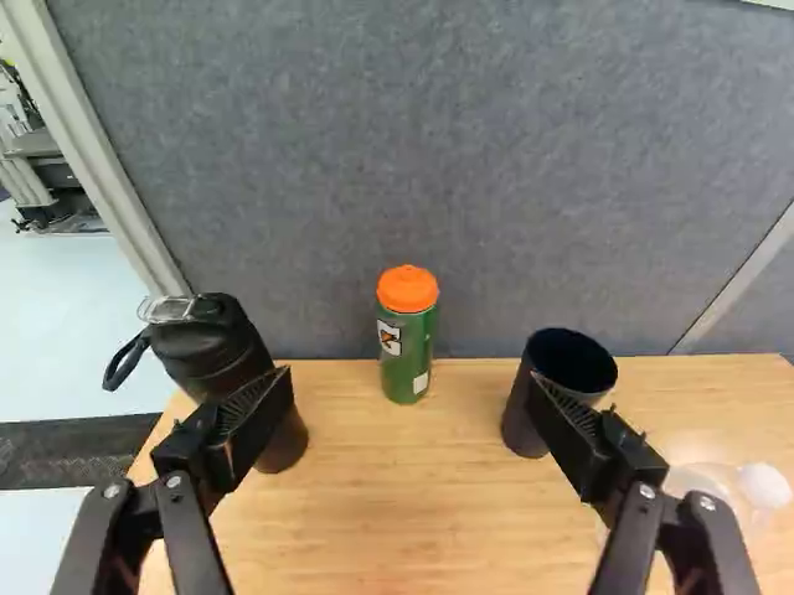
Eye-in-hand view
Would pushing the black cup to the left, as seen from the camera, move it toward the green bottle seen at (406, 288)?
=> yes
If the image were wrongly displayed as its mirror image, which way would one look from the green bottle seen at (406, 288) to find the black cup, left or right?
=> left
